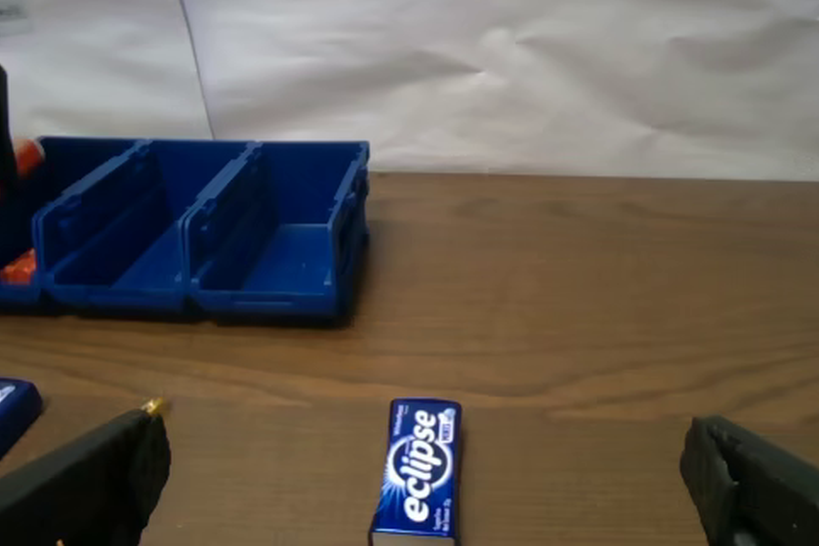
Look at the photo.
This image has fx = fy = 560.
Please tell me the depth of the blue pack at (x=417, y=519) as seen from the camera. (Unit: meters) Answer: 0.231
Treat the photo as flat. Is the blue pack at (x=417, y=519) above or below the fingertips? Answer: below
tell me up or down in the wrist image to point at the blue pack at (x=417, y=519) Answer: down
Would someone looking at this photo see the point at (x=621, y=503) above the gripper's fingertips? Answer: no
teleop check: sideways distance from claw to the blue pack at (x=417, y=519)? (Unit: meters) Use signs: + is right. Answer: -0.007
